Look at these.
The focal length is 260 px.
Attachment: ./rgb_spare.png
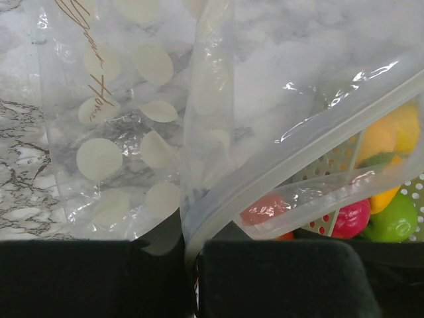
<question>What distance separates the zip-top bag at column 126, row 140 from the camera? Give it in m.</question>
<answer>0.242</answer>
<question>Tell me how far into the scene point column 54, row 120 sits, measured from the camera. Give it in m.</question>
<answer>0.213</answer>
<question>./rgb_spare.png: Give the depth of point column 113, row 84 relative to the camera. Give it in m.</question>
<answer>0.224</answer>
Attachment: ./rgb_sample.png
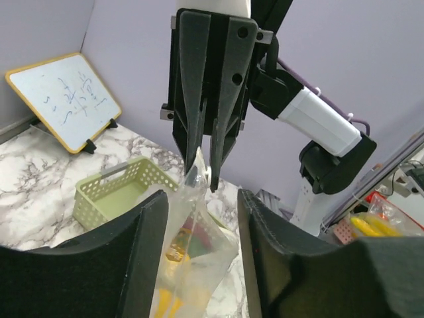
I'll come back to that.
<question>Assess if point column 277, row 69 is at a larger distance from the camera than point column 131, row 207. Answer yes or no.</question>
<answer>no</answer>
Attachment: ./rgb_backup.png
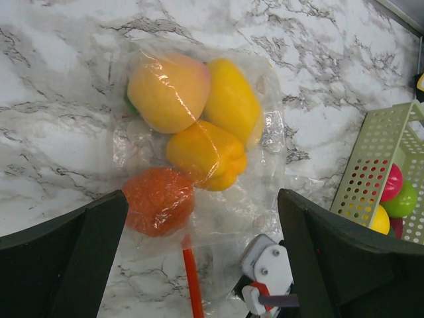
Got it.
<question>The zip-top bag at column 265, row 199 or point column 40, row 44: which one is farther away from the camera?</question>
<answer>zip-top bag at column 265, row 199</answer>
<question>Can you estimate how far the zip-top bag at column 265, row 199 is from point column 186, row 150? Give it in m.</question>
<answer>0.193</answer>
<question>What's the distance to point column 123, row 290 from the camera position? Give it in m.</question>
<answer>0.304</answer>
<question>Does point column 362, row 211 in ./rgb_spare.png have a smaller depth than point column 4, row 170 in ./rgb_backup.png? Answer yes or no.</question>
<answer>no</answer>
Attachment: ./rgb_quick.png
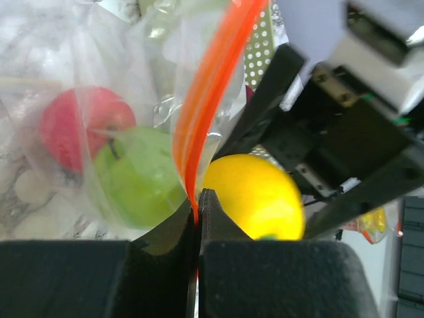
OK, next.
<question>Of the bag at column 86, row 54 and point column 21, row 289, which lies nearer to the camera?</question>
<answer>point column 21, row 289</answer>
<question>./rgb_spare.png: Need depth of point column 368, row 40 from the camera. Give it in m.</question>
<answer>0.331</answer>
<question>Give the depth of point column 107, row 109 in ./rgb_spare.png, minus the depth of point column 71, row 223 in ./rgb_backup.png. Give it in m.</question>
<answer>0.135</answer>
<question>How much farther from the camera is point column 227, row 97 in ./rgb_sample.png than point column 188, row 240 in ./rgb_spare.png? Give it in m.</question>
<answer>0.113</answer>
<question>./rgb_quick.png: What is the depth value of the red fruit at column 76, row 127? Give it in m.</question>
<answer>0.249</answer>
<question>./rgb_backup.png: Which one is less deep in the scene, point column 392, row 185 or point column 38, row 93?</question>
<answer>point column 38, row 93</answer>
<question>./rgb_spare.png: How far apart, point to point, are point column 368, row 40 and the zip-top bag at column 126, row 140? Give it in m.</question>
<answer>0.324</answer>
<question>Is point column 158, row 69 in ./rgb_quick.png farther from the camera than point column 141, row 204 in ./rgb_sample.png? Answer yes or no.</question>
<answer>yes</answer>
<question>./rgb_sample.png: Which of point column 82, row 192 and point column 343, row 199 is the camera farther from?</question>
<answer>point column 343, row 199</answer>
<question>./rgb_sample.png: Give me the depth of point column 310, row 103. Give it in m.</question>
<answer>0.350</answer>
